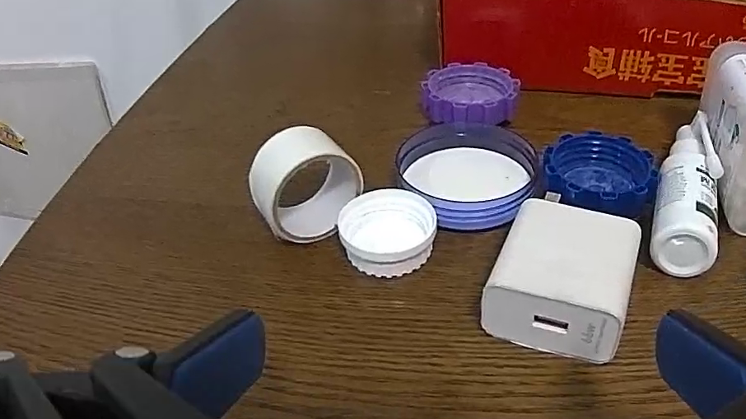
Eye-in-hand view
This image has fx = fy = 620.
Which side border of the image, left or right, has less space between it and the white charger? -> right
Rejecting the object shown higher in the frame, which of the white charger or the blue lid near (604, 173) would be chosen? -> the white charger
If only the right half of the picture were kept, would the white charger be cropped out? -> no
